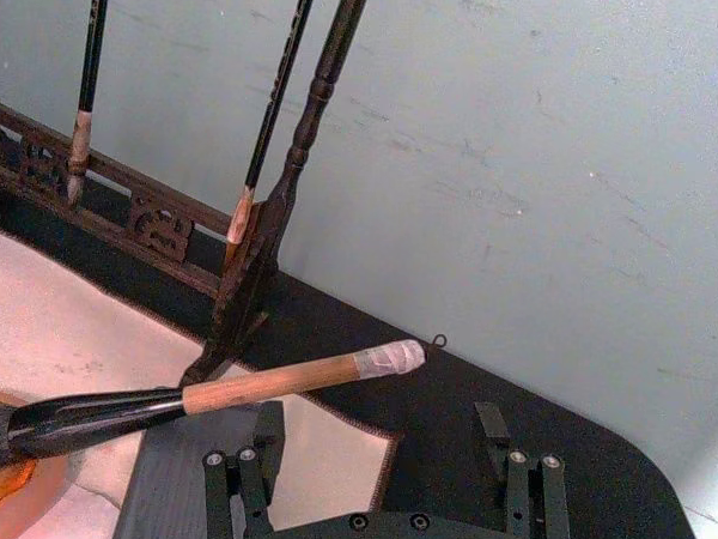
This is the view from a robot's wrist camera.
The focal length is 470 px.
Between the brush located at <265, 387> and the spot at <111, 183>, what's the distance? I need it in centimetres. Around 40.9 cm, point to point.
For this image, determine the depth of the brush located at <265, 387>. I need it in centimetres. 22.2 cm.
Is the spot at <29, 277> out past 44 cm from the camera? Nope
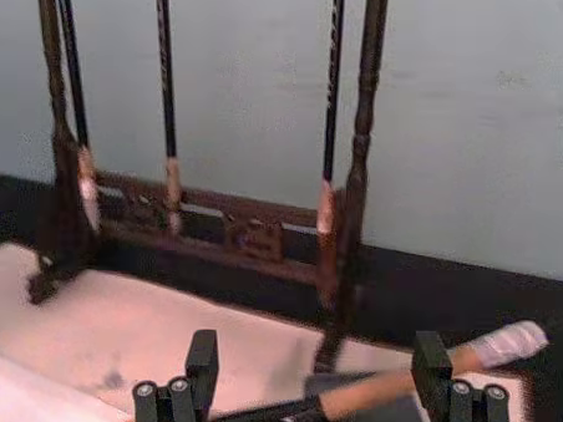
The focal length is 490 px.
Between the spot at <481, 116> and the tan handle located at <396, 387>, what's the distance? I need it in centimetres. Around 28.6 cm, point to point.
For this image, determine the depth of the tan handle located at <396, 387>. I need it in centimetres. 24.5 cm.
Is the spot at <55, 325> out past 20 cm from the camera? Yep
